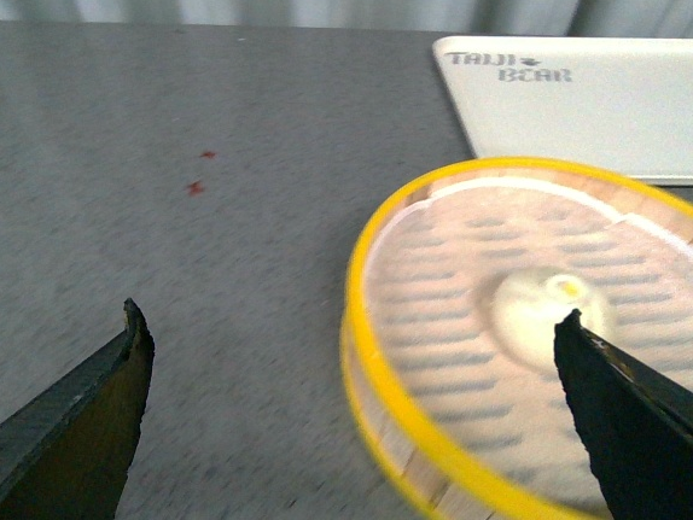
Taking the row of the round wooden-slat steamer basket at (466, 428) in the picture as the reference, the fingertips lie above it.
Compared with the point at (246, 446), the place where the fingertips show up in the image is higher.
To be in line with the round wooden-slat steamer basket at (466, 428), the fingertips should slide 6.4 cm right.
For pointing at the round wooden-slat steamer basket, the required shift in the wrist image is down.
